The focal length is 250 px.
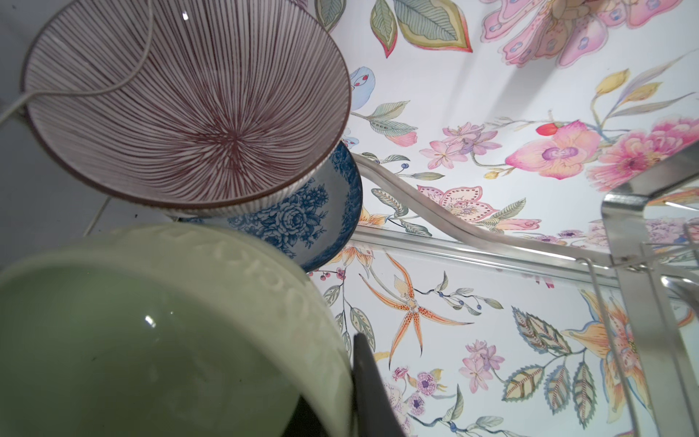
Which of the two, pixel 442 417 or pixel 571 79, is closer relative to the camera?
pixel 571 79

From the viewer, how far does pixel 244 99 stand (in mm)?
142

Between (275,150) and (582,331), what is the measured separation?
0.713 m

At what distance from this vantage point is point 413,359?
1.656ft

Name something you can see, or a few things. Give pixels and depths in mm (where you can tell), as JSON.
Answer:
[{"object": "ribbed bowl", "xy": [189, 113], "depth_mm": 130}, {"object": "blue floral bowl", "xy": [302, 223], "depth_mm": 202}, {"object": "green bowl", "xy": [151, 341]}]

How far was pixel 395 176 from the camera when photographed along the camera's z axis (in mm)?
224

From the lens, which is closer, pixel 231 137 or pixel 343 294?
pixel 231 137

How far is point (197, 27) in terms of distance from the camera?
0.398 feet

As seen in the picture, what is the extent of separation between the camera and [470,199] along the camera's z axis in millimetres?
432

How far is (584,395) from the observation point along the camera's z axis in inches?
18.29

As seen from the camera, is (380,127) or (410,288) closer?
(380,127)

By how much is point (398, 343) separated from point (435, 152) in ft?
1.263

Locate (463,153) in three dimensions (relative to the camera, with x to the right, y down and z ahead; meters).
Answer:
(0.176, -0.072, 0.346)

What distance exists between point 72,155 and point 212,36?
86mm

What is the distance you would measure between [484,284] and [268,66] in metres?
0.612

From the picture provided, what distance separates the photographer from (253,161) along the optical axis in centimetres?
13.3

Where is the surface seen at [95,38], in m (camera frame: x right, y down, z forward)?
(-0.098, -0.063, 0.097)

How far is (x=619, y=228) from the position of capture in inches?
7.43
